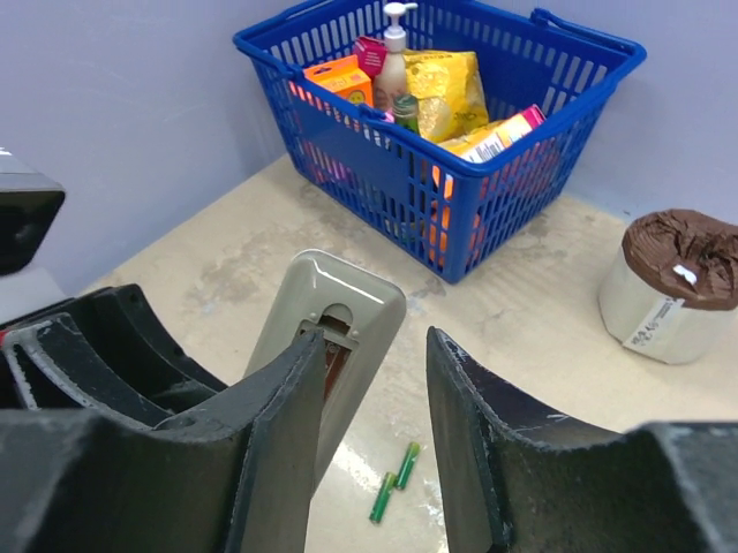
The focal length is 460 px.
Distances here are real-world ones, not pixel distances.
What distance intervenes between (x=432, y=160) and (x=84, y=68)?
16.30 inches

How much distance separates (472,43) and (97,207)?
545mm

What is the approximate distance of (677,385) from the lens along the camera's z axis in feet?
1.50

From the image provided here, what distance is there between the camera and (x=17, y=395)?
156 millimetres

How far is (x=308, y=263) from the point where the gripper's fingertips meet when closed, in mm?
43

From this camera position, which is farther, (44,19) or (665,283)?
(44,19)

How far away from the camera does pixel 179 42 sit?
564mm

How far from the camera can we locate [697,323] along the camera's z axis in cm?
40.9

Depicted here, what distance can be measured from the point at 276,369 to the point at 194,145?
25.09 inches

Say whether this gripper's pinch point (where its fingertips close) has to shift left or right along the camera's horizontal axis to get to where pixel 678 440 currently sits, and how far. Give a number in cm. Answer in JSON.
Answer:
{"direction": "right", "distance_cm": 2.4}

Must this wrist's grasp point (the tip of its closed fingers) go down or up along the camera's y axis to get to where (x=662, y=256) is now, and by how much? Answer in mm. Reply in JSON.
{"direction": "up", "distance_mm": 43}

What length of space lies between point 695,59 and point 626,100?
3.17 inches

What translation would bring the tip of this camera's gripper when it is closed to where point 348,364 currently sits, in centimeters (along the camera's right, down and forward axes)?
(-1.0, 1.4, 2.7)

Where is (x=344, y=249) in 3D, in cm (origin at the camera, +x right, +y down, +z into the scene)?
(-4.4, -4.5, 59.7)

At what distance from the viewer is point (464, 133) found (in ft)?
2.01

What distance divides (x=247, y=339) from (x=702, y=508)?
524mm

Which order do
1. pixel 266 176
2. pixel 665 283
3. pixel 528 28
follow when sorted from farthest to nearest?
pixel 266 176 → pixel 528 28 → pixel 665 283

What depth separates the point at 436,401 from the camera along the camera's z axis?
11.8cm

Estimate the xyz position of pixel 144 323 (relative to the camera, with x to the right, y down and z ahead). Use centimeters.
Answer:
(-10.7, 1.8, 20.6)

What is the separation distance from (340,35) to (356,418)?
1.713ft

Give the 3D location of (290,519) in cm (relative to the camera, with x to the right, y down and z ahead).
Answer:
(-1.8, 4.8, 9.1)

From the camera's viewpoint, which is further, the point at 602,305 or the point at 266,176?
the point at 266,176

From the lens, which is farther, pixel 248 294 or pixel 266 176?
pixel 266 176

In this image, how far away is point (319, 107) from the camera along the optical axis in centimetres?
50.8

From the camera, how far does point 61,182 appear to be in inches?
21.25

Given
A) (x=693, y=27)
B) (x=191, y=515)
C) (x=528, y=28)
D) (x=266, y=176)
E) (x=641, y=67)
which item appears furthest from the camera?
(x=266, y=176)

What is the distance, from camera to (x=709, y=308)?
39.2cm
